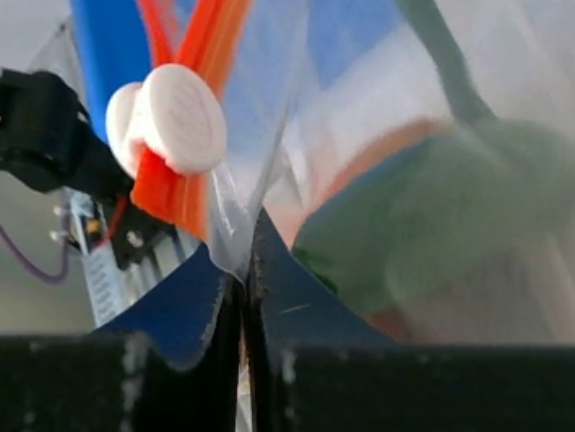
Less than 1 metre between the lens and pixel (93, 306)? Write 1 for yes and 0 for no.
1

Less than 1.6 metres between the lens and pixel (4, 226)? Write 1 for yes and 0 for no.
1

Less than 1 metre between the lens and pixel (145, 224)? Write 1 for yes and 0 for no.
1

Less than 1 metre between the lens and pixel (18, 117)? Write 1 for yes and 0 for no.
1

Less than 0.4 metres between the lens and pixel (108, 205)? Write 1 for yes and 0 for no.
0

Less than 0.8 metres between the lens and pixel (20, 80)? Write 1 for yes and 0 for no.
1

